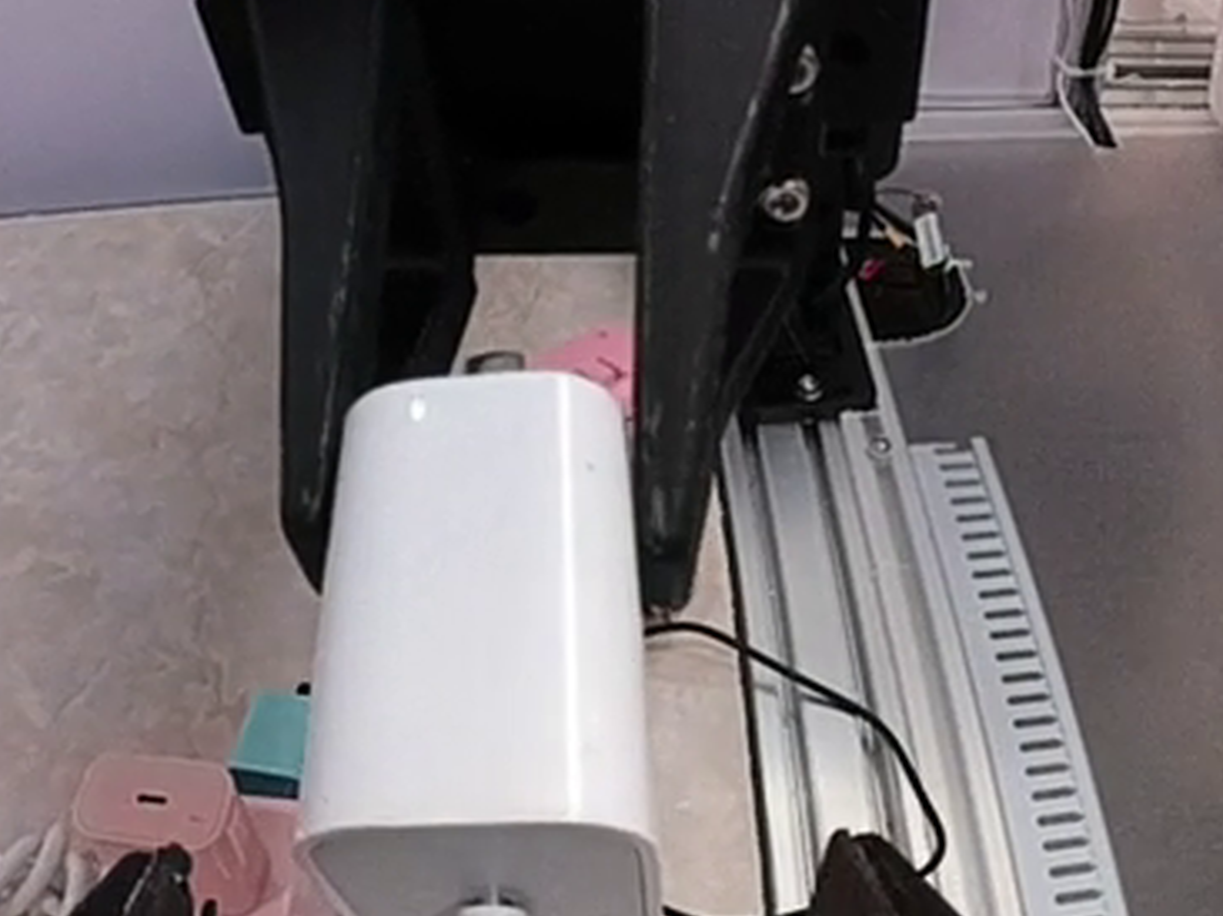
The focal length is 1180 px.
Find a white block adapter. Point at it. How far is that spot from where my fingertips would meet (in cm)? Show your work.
Where the fingertips would meet: at (502, 900), depth ≈ 9.4 cm
White block adapter: at (472, 790), depth ≈ 7.9 cm
Forward = object depth − fingertip depth = 7.9 − 9.4 = -1.5 cm
Right of the fingertips ≈ -0.2 cm
Down from the fingertips ≈ -1.7 cm
Distance = √(forward² + right² + down²) = √((-1.5)² + (-0.2)² + (-1.7)²) = 2.3 cm
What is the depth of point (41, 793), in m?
0.428
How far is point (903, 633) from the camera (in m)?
0.451
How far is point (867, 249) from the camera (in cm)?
64.0
